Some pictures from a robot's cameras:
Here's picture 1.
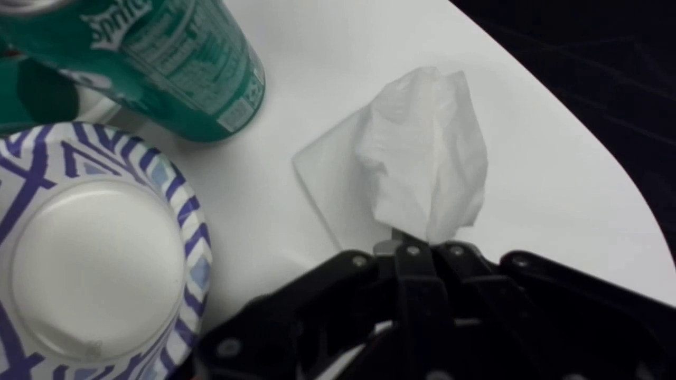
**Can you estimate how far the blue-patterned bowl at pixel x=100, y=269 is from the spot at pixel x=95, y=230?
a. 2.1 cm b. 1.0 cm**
a. 2.1 cm

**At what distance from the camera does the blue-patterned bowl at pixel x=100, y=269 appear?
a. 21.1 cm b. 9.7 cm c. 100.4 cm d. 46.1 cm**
a. 21.1 cm

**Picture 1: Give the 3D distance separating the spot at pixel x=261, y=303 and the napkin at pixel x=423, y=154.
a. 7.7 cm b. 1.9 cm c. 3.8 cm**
a. 7.7 cm

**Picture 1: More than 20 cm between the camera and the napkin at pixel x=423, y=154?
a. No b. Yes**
a. No

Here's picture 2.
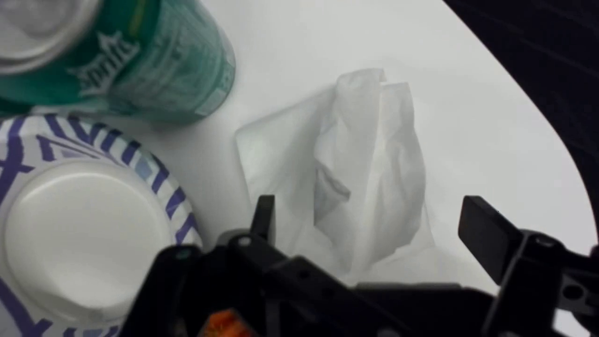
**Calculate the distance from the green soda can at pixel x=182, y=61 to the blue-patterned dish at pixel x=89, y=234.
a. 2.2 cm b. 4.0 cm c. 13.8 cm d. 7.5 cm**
c. 13.8 cm

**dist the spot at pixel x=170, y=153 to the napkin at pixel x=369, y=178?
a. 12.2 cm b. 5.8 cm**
a. 12.2 cm

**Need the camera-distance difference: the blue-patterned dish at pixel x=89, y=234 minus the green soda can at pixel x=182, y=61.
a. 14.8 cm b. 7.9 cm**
b. 7.9 cm

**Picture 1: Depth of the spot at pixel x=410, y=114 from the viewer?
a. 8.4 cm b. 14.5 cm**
b. 14.5 cm

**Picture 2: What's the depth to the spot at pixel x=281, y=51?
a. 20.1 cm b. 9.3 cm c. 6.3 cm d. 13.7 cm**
a. 20.1 cm

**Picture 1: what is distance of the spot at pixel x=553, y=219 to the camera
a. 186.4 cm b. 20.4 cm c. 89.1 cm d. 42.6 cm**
b. 20.4 cm

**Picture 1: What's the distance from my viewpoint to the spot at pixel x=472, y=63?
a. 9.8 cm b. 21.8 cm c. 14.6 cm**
b. 21.8 cm

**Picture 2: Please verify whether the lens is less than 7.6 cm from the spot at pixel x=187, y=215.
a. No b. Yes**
a. No

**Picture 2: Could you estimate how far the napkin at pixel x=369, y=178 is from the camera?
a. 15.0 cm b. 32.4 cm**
a. 15.0 cm

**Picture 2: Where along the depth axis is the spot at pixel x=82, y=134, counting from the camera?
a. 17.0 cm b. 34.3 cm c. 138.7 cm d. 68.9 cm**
a. 17.0 cm

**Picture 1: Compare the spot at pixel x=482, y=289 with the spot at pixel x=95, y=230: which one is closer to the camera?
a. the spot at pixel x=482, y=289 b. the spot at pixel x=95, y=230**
a. the spot at pixel x=482, y=289

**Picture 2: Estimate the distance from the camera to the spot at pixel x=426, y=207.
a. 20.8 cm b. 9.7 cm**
a. 20.8 cm

